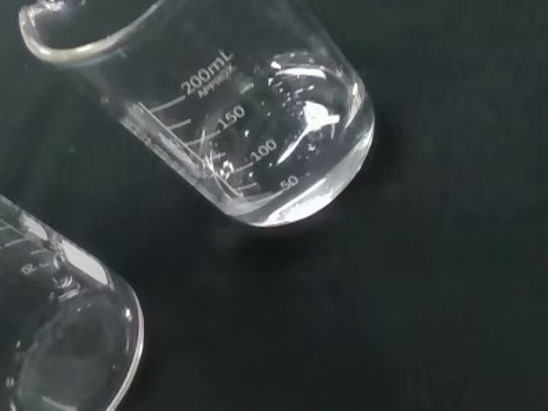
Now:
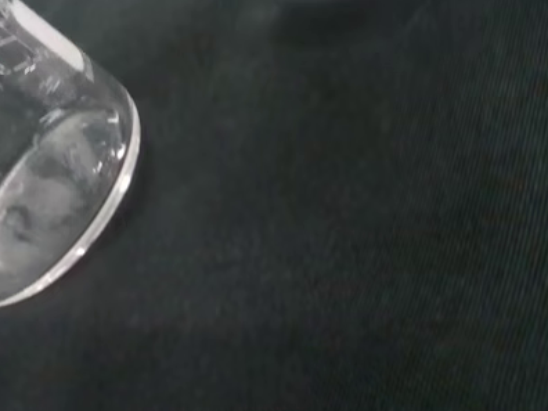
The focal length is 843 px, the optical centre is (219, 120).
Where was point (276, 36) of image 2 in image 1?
[236, 255]
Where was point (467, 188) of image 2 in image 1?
[371, 390]
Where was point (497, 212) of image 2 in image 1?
[389, 407]
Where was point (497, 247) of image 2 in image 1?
out of view
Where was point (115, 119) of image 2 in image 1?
[125, 315]
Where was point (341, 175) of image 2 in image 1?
[294, 371]
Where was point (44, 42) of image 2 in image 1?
[80, 270]
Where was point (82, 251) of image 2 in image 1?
out of view
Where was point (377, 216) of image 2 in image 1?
[320, 403]
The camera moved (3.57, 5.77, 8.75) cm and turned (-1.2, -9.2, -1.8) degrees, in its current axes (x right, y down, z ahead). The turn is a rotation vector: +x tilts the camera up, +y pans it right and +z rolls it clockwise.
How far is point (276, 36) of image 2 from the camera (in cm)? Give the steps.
Match in image 1: (236, 255)
Lens distortion: small
Without the rotation = (236, 255) rotated by (1.2, 9.2, 1.8) degrees = (369, 242)
Parallax in y = 242 - 36 = 206 px
Pixels from centre = 242 - 120 = 122 px
Depth = (focal length × move down - pixels from centre × move ahead) / parallax = (843 × 5.77 - 122 × 8.75) / 206 = (4864.11 - 1067.5) / 206 = 3796.61 / 206 = 18.4 cm
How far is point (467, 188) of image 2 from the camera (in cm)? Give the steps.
Match in image 1: (371, 390)
Lens distortion: small
Without the rotation = (371, 390) rotated by (1.2, 9.2, 1.8) degrees = (506, 389)
Parallax in y = 389 - 188 = 201 px
Pixels from centre = 389 - 120 = 269 px
Depth = (focal length × move down - pixels from centre × move ahead) / parallax = (843 × 5.77 - 269 × 8.75) / 201 = (4864.11 - 2353.75) / 201 = 2510.36 / 201 = 12.5 cm
